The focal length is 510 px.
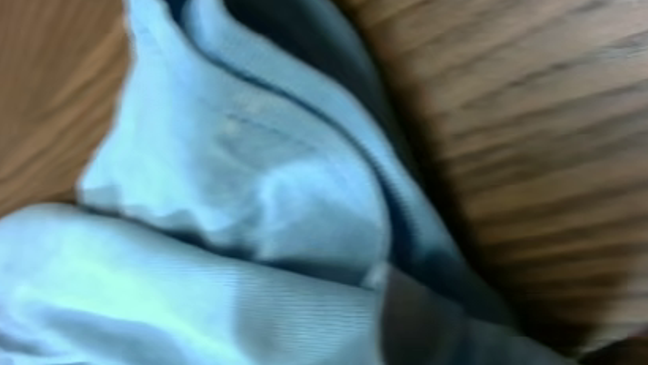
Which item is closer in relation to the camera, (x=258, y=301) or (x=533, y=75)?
(x=533, y=75)

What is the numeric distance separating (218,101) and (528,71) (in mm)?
56

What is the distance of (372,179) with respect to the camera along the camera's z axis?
97 mm

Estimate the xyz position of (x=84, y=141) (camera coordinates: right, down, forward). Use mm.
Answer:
(-98, -17, 209)

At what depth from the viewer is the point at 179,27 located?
0.095 m

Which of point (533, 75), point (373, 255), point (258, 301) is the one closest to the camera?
point (533, 75)

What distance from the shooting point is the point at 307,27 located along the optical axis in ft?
0.321

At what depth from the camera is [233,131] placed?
10.6 centimetres

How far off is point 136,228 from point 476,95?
0.127 metres

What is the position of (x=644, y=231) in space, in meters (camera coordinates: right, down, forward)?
(0.049, 0.008, 0.078)

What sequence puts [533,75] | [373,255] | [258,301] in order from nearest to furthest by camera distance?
[533,75], [373,255], [258,301]

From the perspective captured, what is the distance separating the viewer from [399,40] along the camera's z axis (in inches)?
3.86

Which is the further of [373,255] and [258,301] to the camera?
[258,301]

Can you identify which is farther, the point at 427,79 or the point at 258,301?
the point at 258,301

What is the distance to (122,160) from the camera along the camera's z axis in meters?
0.166

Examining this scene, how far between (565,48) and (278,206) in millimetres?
66

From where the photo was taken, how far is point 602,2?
7.4 centimetres

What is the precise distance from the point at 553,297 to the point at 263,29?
0.236 ft

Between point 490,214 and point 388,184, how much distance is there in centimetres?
2.0

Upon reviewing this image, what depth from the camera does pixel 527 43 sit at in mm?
83

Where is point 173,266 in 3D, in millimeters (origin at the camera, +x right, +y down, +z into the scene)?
(-45, 25, 153)

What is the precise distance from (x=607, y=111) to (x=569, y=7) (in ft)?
0.054

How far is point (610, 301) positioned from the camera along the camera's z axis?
0.085 m
